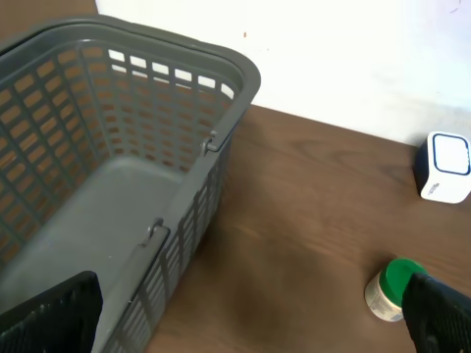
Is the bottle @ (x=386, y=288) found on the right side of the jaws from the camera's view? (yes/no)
yes

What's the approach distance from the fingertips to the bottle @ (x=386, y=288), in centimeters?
25.7

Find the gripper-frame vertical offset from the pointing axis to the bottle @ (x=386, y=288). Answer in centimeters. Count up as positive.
-26.2

